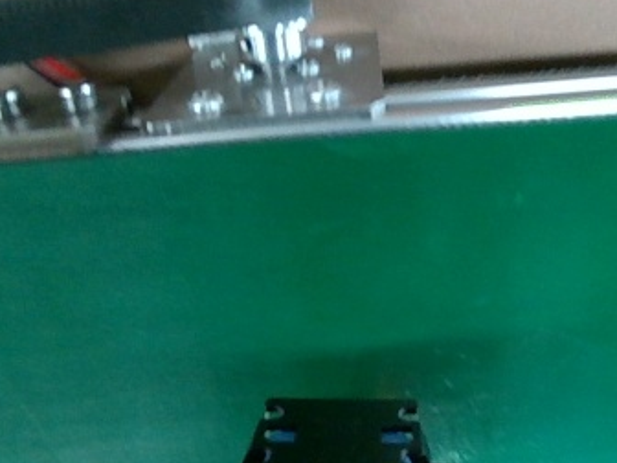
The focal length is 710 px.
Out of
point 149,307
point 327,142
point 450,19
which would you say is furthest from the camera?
point 450,19

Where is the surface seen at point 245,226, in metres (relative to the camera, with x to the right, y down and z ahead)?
(-0.013, -0.001, 0.149)

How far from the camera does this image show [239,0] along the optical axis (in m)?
0.156

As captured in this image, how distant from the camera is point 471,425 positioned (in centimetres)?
17.2

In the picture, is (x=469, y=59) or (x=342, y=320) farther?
(x=469, y=59)

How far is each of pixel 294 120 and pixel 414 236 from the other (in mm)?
34

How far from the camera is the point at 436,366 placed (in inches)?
6.47

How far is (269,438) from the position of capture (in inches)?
5.62

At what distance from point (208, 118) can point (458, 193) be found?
0.052m

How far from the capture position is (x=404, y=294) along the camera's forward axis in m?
0.155

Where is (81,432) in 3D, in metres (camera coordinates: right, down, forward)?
(-0.055, 0.049, 0.179)

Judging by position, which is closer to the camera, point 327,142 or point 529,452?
point 327,142

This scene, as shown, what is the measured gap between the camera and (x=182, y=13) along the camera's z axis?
0.154 m

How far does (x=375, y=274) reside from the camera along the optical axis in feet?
0.503

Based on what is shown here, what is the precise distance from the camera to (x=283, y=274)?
0.155m

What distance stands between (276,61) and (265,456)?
0.086m

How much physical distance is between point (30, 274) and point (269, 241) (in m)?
0.051

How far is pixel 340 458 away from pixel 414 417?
0.068 feet

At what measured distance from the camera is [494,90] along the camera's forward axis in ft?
0.479

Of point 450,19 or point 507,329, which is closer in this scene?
point 507,329

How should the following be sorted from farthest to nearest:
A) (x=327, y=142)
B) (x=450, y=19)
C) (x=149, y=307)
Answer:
(x=450, y=19) > (x=149, y=307) > (x=327, y=142)

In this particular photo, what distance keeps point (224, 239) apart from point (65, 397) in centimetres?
5.9

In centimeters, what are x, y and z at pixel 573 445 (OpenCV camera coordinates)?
(6.7, 5.4, 17.4)
